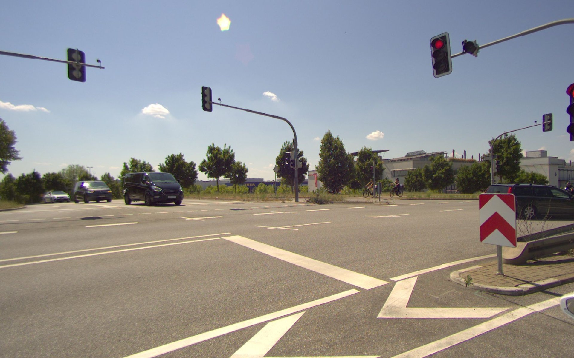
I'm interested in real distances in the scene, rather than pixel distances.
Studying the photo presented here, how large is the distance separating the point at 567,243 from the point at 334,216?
6817 millimetres

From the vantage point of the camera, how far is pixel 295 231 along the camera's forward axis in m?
8.30

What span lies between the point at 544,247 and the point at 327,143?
35.1m

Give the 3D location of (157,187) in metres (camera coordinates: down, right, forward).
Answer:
(0.36, -7.57, 16.98)

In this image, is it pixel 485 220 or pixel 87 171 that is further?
pixel 87 171

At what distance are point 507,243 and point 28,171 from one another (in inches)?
3824

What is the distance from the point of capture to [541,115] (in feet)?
79.2

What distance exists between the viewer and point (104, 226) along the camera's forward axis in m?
8.47

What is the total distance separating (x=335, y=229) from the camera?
28.2ft

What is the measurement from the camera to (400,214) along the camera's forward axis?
42.2 feet

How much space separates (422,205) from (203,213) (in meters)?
12.5

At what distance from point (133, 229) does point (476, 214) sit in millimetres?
7776

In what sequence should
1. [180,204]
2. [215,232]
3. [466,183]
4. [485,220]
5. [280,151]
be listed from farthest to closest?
[466,183]
[280,151]
[180,204]
[215,232]
[485,220]

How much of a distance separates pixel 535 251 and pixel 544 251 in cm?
33

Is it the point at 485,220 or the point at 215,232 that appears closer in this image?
the point at 485,220

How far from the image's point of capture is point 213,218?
34.3 feet

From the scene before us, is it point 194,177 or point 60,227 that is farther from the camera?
point 194,177

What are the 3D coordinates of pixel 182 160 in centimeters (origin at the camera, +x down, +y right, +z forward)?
(-394, -2057, 5693)

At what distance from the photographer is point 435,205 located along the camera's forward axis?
17452 millimetres

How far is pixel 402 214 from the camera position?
12738 mm

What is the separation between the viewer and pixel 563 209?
42.4ft

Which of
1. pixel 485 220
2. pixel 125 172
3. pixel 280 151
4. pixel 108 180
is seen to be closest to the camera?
pixel 485 220

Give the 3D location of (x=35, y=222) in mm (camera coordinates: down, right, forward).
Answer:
(1217, -7804, 9050)
